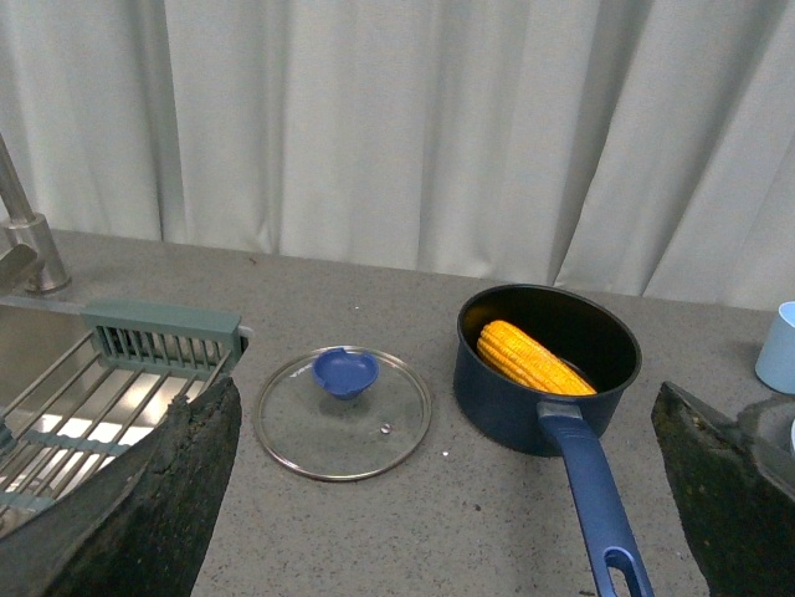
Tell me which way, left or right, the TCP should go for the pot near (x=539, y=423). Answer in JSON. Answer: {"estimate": "right"}
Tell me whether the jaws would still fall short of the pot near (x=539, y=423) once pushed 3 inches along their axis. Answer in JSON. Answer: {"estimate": true}
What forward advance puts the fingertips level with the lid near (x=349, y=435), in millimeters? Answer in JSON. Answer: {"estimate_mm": 257}
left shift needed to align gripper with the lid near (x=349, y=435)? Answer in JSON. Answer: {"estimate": true}
